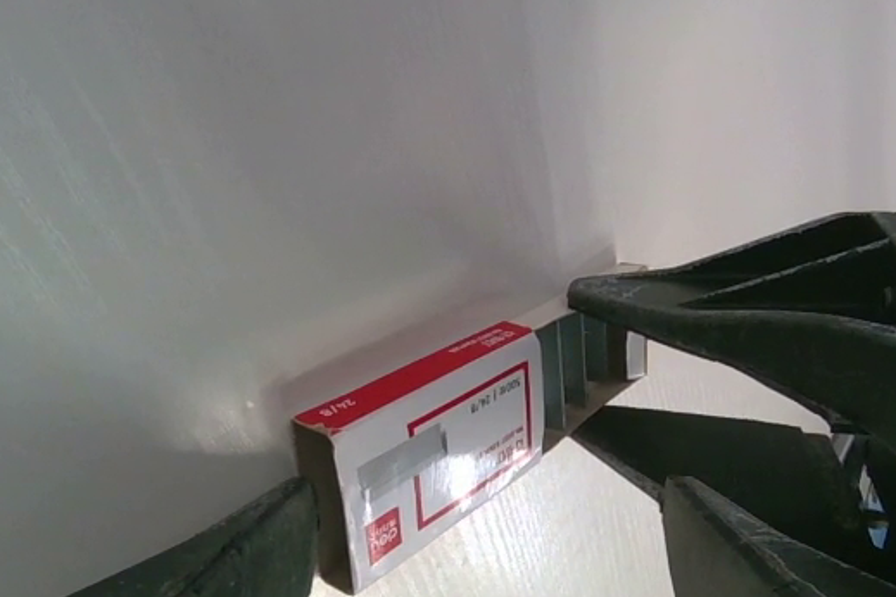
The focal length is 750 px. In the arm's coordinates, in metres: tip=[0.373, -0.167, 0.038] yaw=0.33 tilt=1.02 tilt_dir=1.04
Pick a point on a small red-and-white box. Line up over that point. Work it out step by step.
Small red-and-white box: pixel (441, 444)
Spot straight below the gripper: (419, 472)
Offset right in the picture: about 0.007 m
Offset up in the picture: about 0.004 m
Picture right, in the arm's axes = (cos(yaw), sin(yaw)) = (cos(0.33), sin(0.33)) = (0.946, 0.324)
Picture up, in the arm's axes = (-sin(yaw), cos(yaw)) = (-0.324, 0.946)
Move = offset right * picture right + offset up * picture up = 0.007 * (0.946, 0.324) + 0.004 * (-0.324, 0.946) = (0.005, 0.006) m
Goal = tip + move = (0.373, -0.167) + (0.005, 0.006) = (0.378, -0.161) m
Distance to move = sqrt(0.005^2 + 0.006^2) = 0.008 m
Lined up before moving (within 0.02 m)? 0.008 < 0.02, so yes
